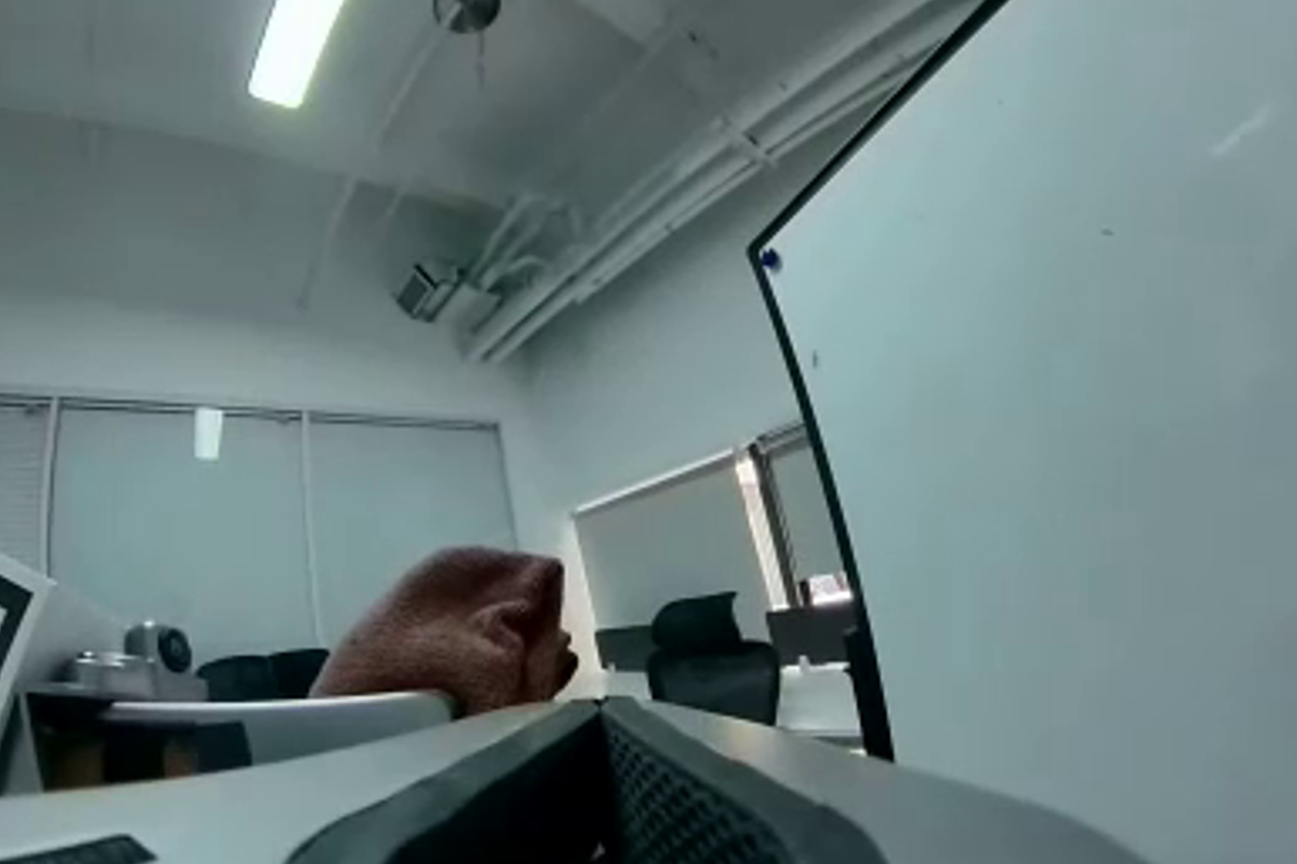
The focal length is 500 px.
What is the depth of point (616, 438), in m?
2.892
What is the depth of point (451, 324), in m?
3.076
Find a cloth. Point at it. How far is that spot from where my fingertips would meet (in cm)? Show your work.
Where the fingertips would meet: pixel (574, 685), depth ≈ 10.7 cm
Cloth: pixel (451, 623), depth ≈ 17.4 cm
Forward = object depth − fingertip depth = 17.4 − 10.7 = 6.7 cm
Right of the fingertips ≈ -4.9 cm
Down from the fingertips ≈ 1.1 cm
Distance = √(forward² + right² + down²) = √(6.7² + (-4.9)² + 1.1²) = 8.4 cm
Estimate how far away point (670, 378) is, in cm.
260.5
